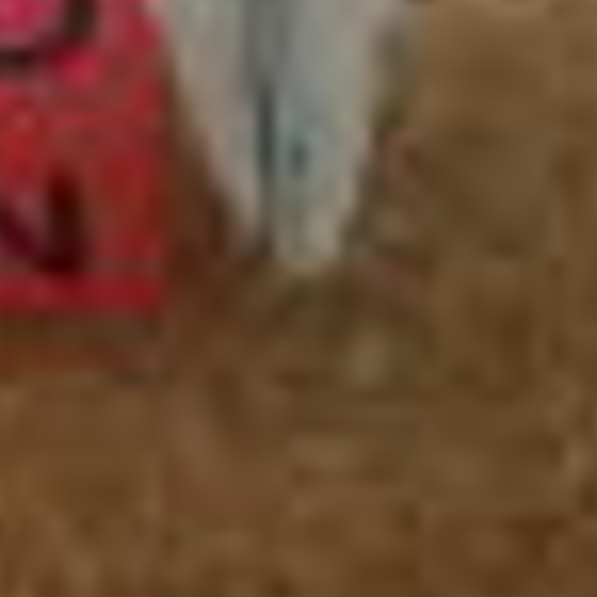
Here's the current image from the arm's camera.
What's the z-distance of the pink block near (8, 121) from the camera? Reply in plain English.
The pink block near (8, 121) appears at a camera distance of 17.3 centimetres.
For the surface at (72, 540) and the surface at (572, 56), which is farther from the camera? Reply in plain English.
Of the surface at (72, 540) and the surface at (572, 56), the more remote from the camera is the surface at (572, 56).
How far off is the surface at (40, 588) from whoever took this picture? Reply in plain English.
From where the picture was taken, the surface at (40, 588) is about 18.4 centimetres away.
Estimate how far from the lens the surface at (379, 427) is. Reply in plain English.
In camera coordinates, the surface at (379, 427) has a depth of 19.6 centimetres.
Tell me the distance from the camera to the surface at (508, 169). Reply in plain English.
The range from the camera to the surface at (508, 169) is 21.6 centimetres.
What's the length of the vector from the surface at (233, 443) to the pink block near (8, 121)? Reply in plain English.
The distance from the surface at (233, 443) to the pink block near (8, 121) is 4.6 centimetres.
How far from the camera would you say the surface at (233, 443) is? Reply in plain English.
The surface at (233, 443) sits 19.4 centimetres from the camera.
